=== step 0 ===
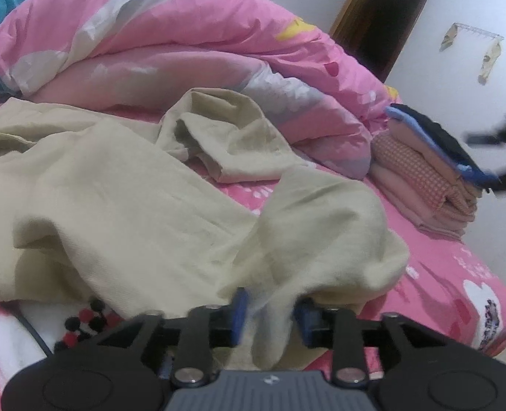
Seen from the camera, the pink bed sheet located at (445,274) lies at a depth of 37.2 cm.
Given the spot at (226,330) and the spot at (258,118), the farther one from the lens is the spot at (258,118).
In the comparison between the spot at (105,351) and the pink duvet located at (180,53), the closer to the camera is the spot at (105,351).
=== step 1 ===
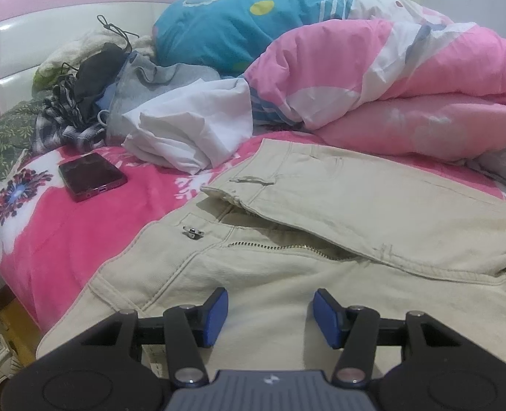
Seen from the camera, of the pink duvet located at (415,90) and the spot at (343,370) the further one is the pink duvet located at (415,90).
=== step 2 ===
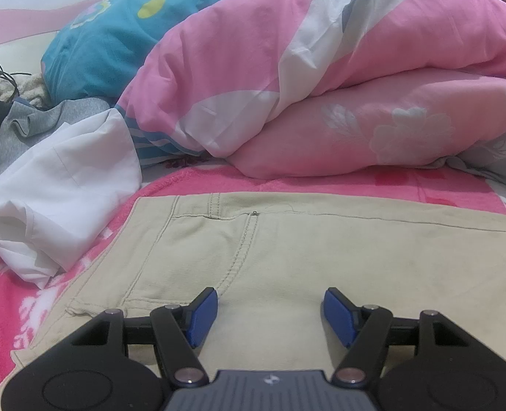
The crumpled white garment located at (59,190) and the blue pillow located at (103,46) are 31.1 cm apart.
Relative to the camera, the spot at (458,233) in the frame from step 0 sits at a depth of 58.6 cm.
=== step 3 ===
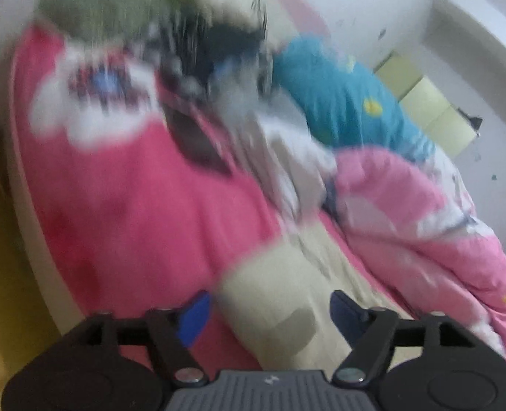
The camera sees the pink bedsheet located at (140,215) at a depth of 20.3 cm.
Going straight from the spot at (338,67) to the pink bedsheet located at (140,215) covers 66.2 cm.
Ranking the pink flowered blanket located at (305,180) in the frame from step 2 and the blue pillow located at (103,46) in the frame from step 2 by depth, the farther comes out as the blue pillow.
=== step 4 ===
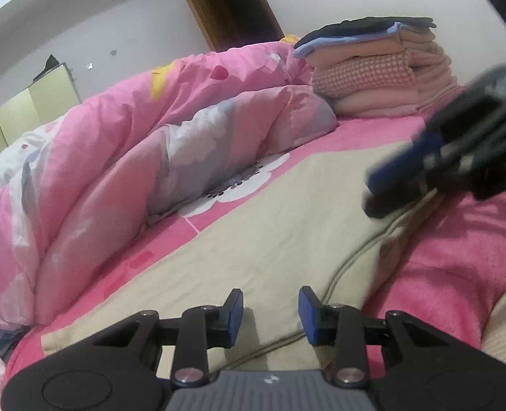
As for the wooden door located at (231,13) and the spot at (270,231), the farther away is the wooden door located at (231,13).
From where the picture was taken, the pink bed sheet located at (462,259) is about 13.8 cm away.
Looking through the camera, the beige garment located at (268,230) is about 24.9 cm away.
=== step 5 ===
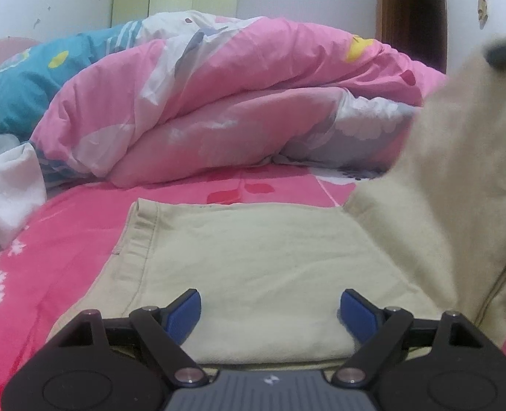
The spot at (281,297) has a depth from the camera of 15.8 cm.
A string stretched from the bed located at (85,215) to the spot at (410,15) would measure 286.6 cm.
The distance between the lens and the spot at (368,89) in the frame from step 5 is 45.9 cm.
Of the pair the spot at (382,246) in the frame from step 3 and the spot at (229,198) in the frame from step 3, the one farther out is the spot at (382,246) in the frame from step 3.
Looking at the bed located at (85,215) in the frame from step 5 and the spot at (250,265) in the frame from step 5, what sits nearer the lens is the spot at (250,265) in the frame from step 5.
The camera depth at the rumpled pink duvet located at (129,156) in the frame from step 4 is 43.6 cm.
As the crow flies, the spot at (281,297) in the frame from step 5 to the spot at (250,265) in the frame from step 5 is 3.6 cm.
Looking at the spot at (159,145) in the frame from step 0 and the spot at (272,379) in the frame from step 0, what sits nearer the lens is the spot at (272,379) in the frame from step 0.
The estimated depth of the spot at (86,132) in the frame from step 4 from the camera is 39.9 cm.
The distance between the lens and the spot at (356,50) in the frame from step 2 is 22.6 cm.
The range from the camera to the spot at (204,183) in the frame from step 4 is 52.3 cm.
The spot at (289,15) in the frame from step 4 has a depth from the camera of 171.9 cm.
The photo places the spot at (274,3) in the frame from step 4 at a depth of 174.5 cm.
